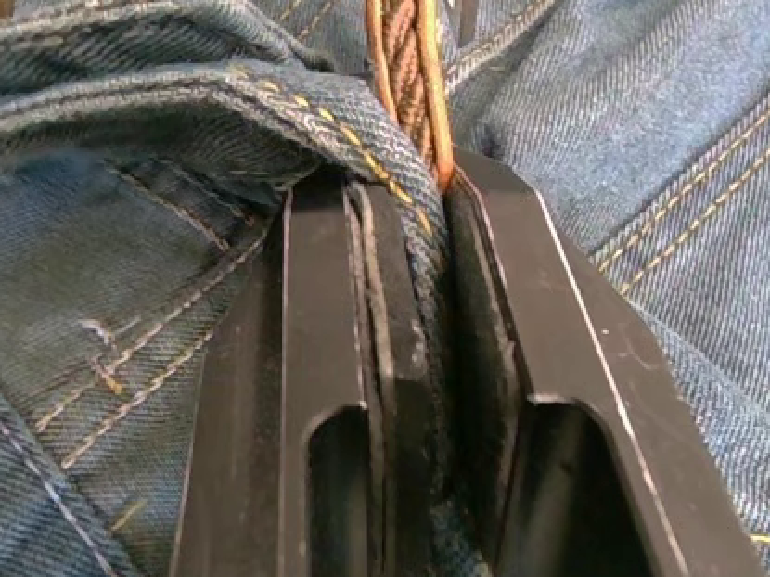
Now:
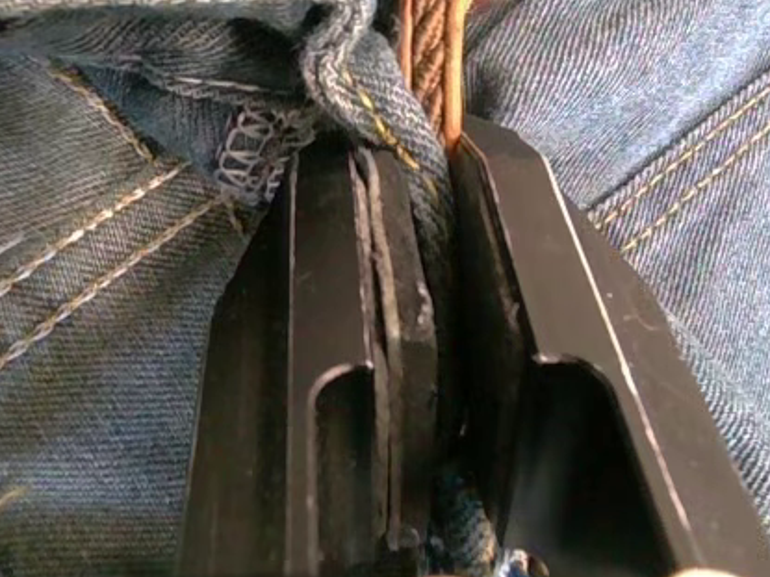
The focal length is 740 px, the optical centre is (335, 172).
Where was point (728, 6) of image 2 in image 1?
[706, 41]
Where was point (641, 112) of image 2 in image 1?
[643, 145]
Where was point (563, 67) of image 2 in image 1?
[557, 118]
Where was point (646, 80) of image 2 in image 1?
[639, 117]
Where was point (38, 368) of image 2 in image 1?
[154, 412]
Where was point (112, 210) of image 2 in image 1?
[201, 291]
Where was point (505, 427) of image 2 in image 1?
on the gripper
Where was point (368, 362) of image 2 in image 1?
moved
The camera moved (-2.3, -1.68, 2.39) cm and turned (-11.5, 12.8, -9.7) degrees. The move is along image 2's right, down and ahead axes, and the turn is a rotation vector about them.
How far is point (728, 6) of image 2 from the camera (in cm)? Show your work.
In image 1: (706, 41)
Lens distortion: small
Corrected for the turn = (706, 41) rotated by (11.5, -12.8, 9.7) degrees = (557, -51)
Disparity in x = 557 - 728 = -171 px
Pixels from centre = 557 - 335 = 222 px
Depth = (focal length * move right - pixels from centre * move ahead) / disparity = (740 * (-2.3) - 222 * 2.39) / (-171) = (-1702 - 530.58) / (-171) = -2232.58 / (-171) = 13.1 cm
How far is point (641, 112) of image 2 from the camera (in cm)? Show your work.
In image 1: (643, 145)
Lens distortion: small
Corrected for the turn = (643, 145) rotated by (11.5, -12.8, 9.7) degrees = (480, 37)
Disparity in x = 480 - 641 = -161 px
Pixels from centre = 480 - 335 = 145 px
Depth = (focal length * move right - pixels from centre * move ahead) / disparity = (740 * (-2.3) - 145 * 2.39) / (-161) = (-1702 - 346.55) / (-161) = -2048.55 / (-161) = 12.7 cm
